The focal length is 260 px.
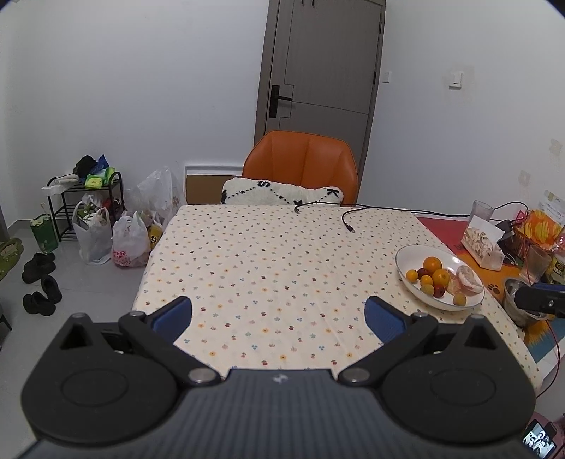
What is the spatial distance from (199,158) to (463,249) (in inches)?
66.88

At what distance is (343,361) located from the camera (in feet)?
1.007

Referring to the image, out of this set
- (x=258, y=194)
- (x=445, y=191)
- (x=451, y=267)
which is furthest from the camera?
(x=445, y=191)

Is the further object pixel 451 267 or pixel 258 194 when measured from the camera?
pixel 258 194

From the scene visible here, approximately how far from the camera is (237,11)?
127.1 cm

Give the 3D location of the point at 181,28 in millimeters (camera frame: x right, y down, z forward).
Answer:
(-662, -1395, 1258)

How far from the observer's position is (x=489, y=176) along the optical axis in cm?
85.7

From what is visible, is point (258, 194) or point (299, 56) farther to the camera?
point (299, 56)

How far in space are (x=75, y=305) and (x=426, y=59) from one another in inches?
99.78

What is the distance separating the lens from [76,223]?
1.413m

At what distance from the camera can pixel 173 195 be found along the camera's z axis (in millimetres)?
1633

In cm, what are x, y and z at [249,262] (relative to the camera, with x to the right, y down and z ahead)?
(-5.6, 4.8, 48.2)

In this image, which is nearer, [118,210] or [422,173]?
[422,173]

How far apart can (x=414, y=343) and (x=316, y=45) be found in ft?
6.489

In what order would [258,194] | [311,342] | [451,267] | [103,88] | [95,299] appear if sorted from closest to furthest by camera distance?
1. [311,342]
2. [451,267]
3. [258,194]
4. [95,299]
5. [103,88]

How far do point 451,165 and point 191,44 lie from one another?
1747 mm

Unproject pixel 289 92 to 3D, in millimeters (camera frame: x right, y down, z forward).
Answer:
(62, -995, 1633)

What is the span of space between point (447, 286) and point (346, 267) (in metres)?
0.213

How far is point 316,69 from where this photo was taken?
157.0cm

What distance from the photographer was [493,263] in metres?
0.527

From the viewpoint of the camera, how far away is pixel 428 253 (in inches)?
20.42

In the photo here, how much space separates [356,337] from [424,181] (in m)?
1.285

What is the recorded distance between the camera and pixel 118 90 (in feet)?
4.513
